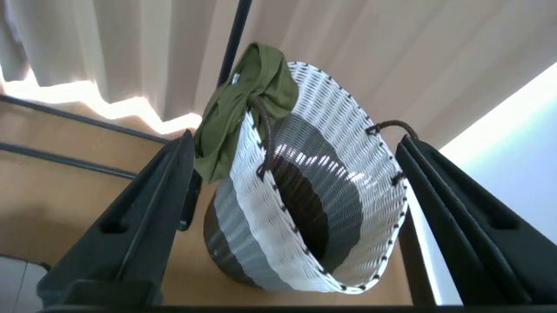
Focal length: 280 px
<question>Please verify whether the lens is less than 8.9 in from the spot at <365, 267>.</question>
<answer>No</answer>
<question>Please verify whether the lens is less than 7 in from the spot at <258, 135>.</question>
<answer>No</answer>
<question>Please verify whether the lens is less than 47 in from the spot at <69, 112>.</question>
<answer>Yes</answer>
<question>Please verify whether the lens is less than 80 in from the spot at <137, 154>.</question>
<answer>Yes</answer>
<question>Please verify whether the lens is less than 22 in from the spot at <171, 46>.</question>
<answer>No</answer>
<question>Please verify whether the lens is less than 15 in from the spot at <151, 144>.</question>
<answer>No</answer>
